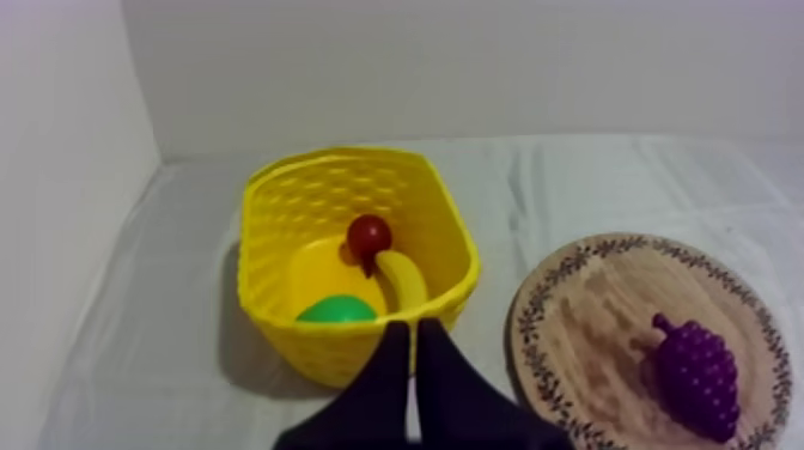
Hey, how wide's the small red fruit? Measure in cm. Round it. Return JSON.

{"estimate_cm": 4}

Tell me how far into the scene the banana sits, measured from the camera. Measure in cm. Round it. Return JSON.

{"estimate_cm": 47}

The small red fruit is how far from the camera? Measure in cm. Round it. Return JSON.

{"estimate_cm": 51}

